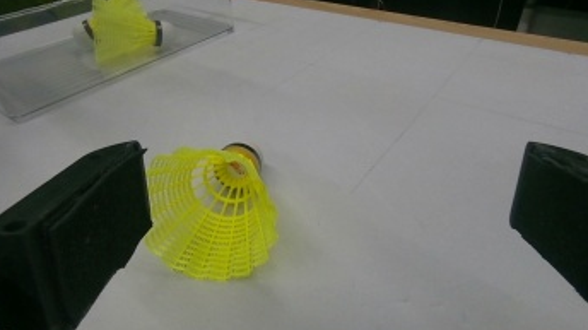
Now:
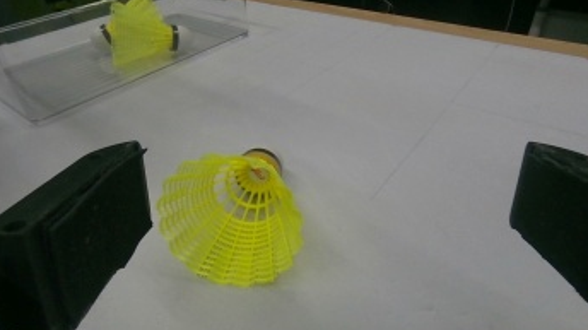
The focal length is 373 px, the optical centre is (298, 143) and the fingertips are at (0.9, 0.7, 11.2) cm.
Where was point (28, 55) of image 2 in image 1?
[6, 52]
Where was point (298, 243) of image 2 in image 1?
[273, 237]
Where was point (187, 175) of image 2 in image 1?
[162, 169]
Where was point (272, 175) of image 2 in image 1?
[250, 169]
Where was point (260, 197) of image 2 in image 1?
[239, 192]
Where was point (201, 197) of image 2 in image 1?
[178, 192]
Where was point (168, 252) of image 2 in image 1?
[144, 247]
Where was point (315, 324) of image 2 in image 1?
[290, 317]
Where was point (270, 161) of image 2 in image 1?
[249, 156]
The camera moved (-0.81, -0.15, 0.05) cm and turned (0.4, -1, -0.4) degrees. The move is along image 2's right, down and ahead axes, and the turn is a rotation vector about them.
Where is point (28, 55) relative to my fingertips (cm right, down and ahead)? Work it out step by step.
In image 1: (6, 52)
Lens distortion: small
Corrected for the turn = (6, 52) rotated by (-0.4, 1, 0.4) degrees = (17, 54)
Parallax in x = 17 - 28 = -11 px
Pixels from centre = 17 - 298 = -281 px
Depth = (focal length * move right - pixels from centre * move ahead) / parallax = (373 * (-0.81) - (-281) * 0.05) / (-11) = (-302.13 - (-14.05)) / (-11) = -288.08 / (-11) = 26.2 cm
Right of the camera ~ -19.2 cm
Down from the camera ~ -6.2 cm
From the fingertips = (right, down, depth) - fingertips = (-19.2, -6.2, 26.2) - (0.9, 0.7, 11.2) = (-20.1, -6.9, 15.0) cm
Would closing now pinch that exact spot? no
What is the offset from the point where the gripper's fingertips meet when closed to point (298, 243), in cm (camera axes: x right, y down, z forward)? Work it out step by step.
In image 1: (273, 237)
Lens distortion: small
Corrected for the turn = (273, 237) rotated by (-0.4, 1, 0.4) degrees = (279, 240)
Parallax in x = 279 - 298 = -19 px
Pixels from centre = 279 - 298 = -19 px
Depth = (focal length * move right - pixels from centre * move ahead) / parallax = (373 * (-0.81) - (-19) * 0.05) / (-19) = (-302.13 - (-0.95)) / (-19) = -301.18 / (-19) = 15.9 cm
Right of the camera = (x - centre x) * depth / focal length = (298 - 298) * 15.9 / 373 = 0.0 cm
Down from the camera = (y - centre y) * depth / focal length = (243 - 143) * 15.9 / 373 = 4.3 cm
From the fingertips = (right, down, depth) - fingertips = (0.0, 4.3, 15.9) - (0.9, 0.7, 11.2) = (-0.9, 3.6, 4.7) cm
Would closing now pinch that exact spot? no
